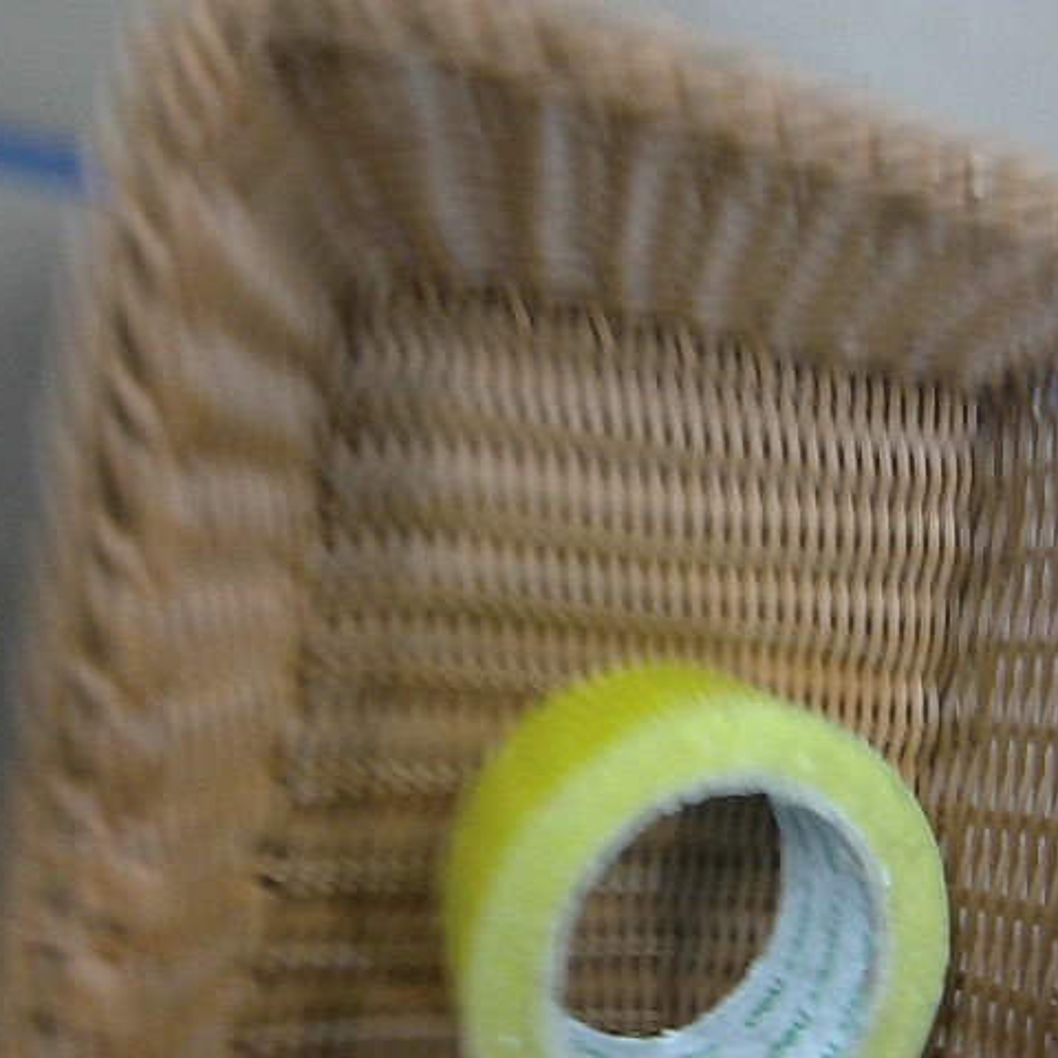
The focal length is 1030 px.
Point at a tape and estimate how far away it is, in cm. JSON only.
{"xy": [627, 748], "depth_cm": 21.9}
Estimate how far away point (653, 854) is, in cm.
26.0
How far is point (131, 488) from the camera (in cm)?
16.7
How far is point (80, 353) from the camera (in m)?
0.164
